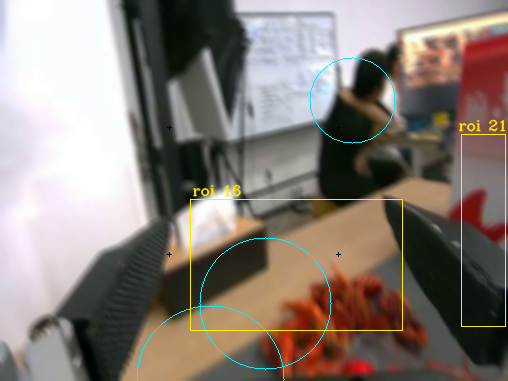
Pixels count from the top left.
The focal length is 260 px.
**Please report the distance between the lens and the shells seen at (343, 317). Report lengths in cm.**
36.7 cm.

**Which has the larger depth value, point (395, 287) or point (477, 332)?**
Point (395, 287).

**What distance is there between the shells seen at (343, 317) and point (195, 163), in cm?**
216.0 cm.

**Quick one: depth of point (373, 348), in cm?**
31.8 cm.

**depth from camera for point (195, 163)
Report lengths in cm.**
239.7 cm.

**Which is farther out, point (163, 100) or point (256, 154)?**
Point (256, 154).

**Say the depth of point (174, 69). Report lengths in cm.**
94.1 cm.

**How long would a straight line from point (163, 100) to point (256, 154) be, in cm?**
211.5 cm.

